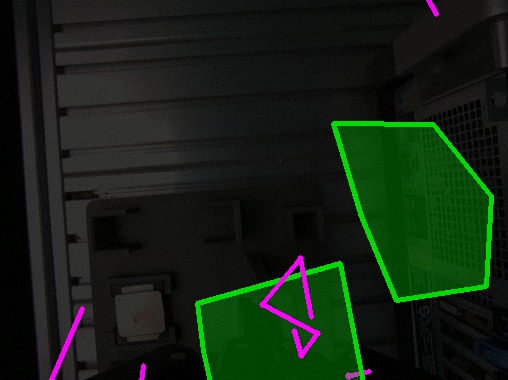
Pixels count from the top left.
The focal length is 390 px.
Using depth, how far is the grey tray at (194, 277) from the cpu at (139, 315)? 5.7 centimetres
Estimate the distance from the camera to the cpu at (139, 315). 33.9 centimetres
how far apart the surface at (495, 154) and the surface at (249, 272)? 19.3 centimetres
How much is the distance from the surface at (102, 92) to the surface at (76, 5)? 8.7 centimetres
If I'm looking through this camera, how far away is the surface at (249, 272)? 32.3 centimetres
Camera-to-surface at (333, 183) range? 37.2 centimetres
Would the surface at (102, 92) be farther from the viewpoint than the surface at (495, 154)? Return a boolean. true
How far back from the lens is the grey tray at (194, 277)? 35.6 centimetres
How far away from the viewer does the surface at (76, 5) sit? 35.6 centimetres
